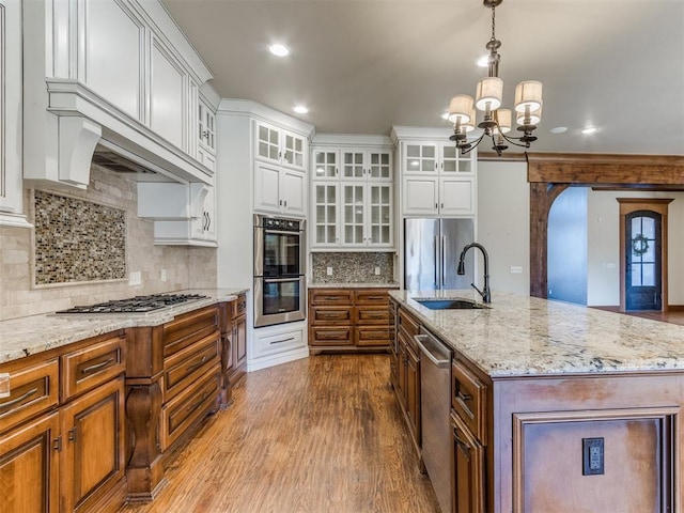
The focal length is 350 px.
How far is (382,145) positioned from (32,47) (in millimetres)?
3930

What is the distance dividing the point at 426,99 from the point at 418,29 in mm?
1223

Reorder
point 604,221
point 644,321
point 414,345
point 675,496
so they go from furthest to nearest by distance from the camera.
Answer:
point 604,221 > point 414,345 > point 644,321 > point 675,496

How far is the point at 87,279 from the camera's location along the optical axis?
2.20m

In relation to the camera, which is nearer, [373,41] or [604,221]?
[373,41]

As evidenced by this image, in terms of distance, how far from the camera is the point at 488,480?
1010 millimetres

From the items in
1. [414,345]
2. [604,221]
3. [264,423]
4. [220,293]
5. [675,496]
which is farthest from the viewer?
[604,221]

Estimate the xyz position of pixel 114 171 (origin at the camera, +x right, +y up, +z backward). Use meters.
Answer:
(-1.62, 0.61, -2.48)

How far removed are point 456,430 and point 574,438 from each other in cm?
37

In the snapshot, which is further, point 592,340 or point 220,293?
point 220,293

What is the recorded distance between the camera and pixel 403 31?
253 cm

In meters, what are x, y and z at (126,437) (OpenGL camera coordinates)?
(-1.08, -0.91, -1.74)

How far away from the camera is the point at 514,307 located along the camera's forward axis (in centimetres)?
208

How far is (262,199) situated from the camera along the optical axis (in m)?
3.84

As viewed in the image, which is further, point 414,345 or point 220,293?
point 220,293

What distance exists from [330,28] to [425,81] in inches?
46.6

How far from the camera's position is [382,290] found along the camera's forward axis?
174 inches

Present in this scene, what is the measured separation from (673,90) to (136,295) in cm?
529

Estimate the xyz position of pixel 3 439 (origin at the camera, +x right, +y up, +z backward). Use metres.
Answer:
(-1.05, -0.57, -1.08)

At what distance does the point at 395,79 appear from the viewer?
326 centimetres

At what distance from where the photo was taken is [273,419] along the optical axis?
2.65 m

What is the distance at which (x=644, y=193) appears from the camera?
7055 millimetres

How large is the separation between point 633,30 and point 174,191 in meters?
3.68
